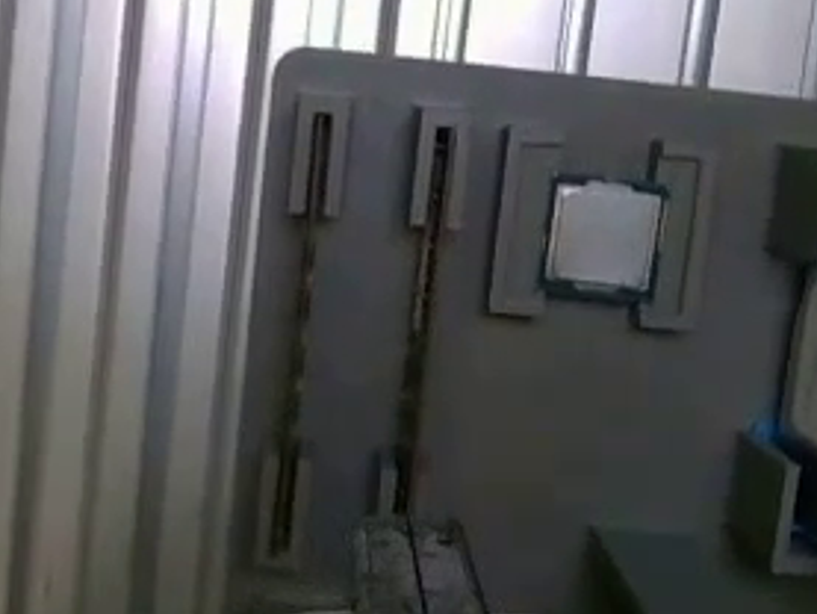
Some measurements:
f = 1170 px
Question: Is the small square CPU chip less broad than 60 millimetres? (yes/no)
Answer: Yes.

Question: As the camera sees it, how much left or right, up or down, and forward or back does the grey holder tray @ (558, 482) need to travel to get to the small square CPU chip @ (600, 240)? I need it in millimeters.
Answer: Right 8 millimetres / up 78 millimetres / back 20 millimetres.

